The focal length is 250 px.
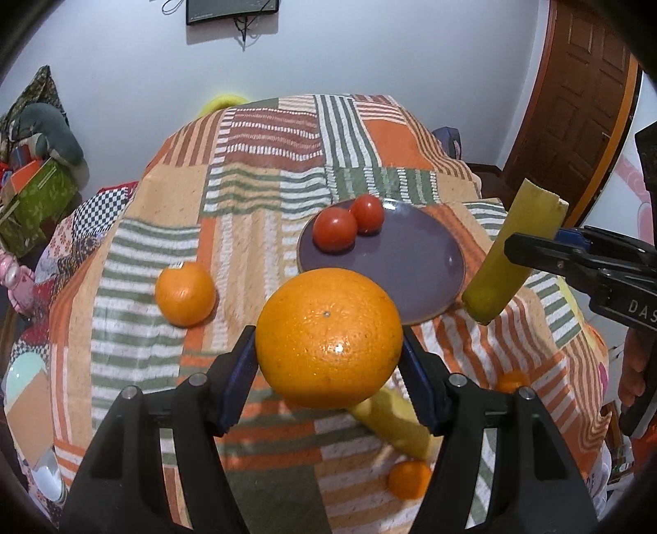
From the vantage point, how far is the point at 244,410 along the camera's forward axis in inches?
6.97

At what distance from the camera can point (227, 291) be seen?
10.12 inches

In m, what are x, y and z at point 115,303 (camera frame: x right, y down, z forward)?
(-0.232, 0.042, 0.197)

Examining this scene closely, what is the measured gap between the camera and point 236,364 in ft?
0.271

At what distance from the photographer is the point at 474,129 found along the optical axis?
1443 mm

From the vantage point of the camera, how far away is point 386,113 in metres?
0.534

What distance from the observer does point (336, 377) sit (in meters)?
0.081

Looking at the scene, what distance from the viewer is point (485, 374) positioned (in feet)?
0.629

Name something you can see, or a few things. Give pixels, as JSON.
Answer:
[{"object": "brown wooden door", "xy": [575, 107]}]

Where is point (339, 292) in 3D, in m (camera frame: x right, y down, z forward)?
(0.004, 0.011, 0.098)

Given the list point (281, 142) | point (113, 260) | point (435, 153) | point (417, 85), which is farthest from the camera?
point (417, 85)

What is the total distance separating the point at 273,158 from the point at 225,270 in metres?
0.219

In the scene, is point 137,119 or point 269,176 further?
point 137,119

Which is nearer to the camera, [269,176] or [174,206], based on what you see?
[174,206]

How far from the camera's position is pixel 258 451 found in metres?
0.151

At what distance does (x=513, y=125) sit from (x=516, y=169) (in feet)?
1.257

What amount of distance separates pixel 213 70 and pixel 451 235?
1.202m

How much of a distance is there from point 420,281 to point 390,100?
59.1cm
